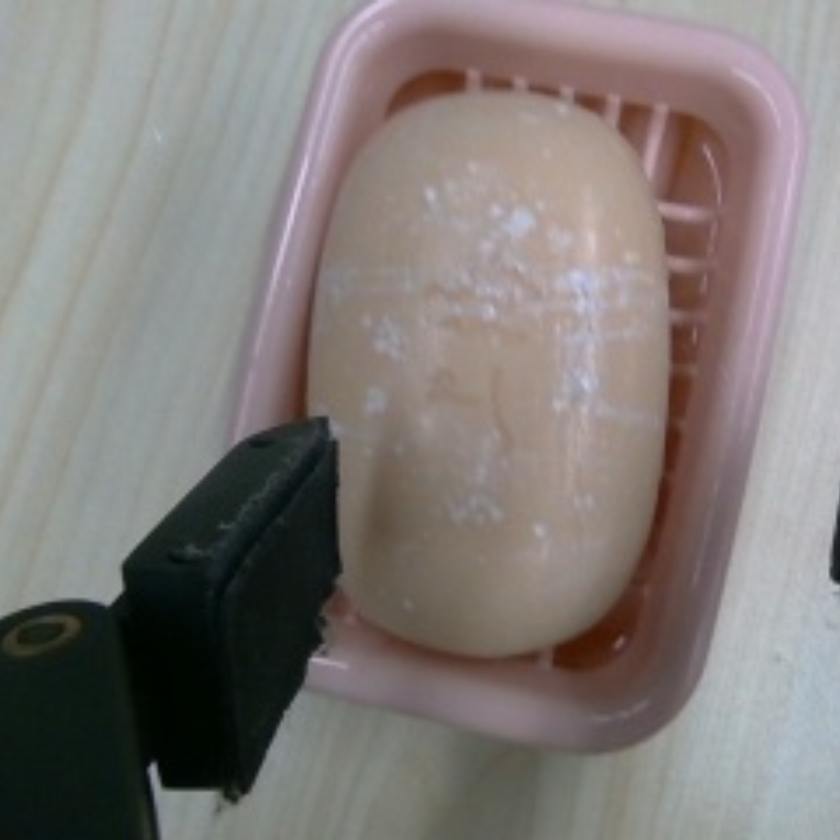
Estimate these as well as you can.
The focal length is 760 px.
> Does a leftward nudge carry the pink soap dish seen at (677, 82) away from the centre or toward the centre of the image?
toward the centre
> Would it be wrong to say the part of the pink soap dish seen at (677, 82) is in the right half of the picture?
no
